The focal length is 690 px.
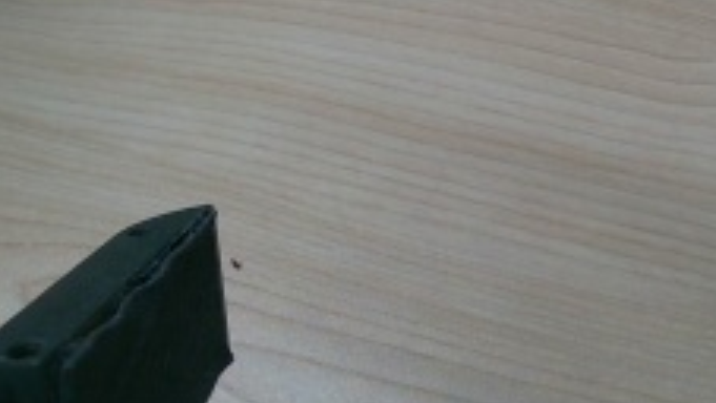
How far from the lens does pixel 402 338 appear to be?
0.147m

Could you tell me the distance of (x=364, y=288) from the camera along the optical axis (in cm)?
15.6

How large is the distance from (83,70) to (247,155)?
6.7 centimetres

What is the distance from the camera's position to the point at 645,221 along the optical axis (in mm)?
155

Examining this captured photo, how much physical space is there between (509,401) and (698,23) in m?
0.134

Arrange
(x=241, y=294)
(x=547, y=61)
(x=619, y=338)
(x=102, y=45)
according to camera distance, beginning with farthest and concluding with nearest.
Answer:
(x=102, y=45), (x=547, y=61), (x=241, y=294), (x=619, y=338)

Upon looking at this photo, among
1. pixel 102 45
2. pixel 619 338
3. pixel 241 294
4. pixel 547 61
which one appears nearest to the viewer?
pixel 619 338

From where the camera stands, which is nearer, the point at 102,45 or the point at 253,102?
the point at 253,102

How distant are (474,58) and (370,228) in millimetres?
66

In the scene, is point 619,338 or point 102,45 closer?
point 619,338

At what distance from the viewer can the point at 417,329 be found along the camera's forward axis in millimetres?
148

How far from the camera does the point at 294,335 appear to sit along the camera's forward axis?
151 millimetres

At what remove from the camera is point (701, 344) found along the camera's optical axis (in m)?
0.134

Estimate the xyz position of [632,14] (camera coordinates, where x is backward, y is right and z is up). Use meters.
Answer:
(-0.202, 0.085, 0.058)

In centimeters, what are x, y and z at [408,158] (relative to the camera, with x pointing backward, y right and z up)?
(-17.8, 1.4, 1.1)

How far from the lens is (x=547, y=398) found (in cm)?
13.3

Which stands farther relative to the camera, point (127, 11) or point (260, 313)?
point (127, 11)

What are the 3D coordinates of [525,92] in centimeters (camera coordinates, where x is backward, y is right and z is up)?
(-18.7, 4.7, 3.1)

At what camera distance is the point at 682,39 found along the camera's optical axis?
0.192 m

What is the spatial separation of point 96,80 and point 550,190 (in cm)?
13.7

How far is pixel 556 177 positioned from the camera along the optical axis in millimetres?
167

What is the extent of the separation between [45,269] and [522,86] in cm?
12.9
